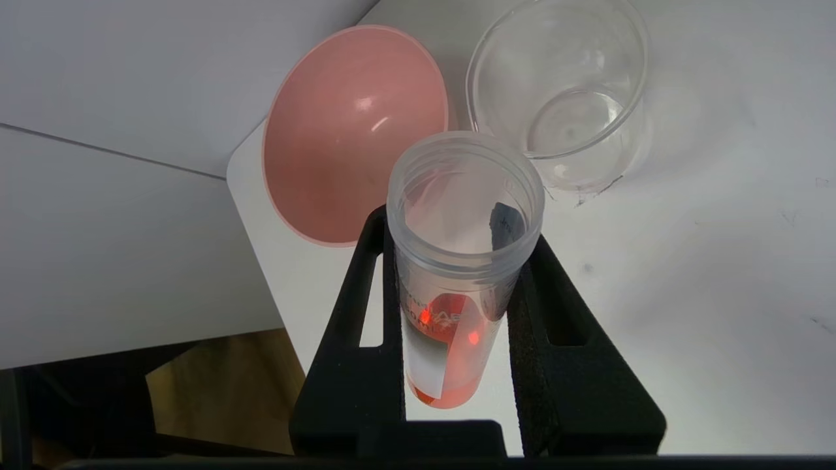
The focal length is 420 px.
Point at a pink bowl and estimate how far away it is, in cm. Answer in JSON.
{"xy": [361, 96], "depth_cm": 33.5}
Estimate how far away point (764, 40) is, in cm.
24.0
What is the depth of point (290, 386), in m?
1.42
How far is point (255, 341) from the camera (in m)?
1.52
